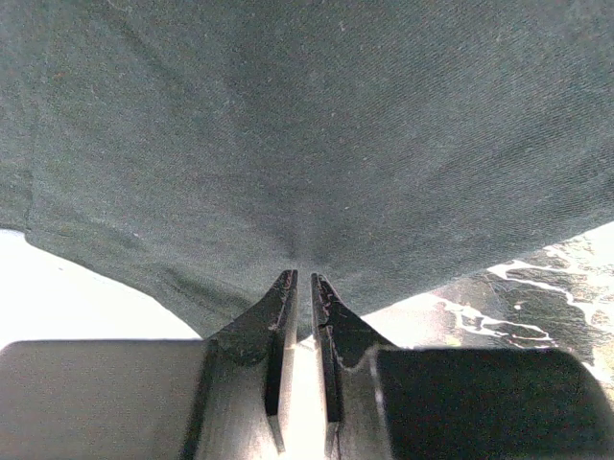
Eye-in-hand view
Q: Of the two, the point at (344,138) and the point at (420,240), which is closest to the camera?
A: The point at (344,138)
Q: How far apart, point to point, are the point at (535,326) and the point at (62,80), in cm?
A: About 20.1 centimetres
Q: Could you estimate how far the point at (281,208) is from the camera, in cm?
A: About 13.3 centimetres
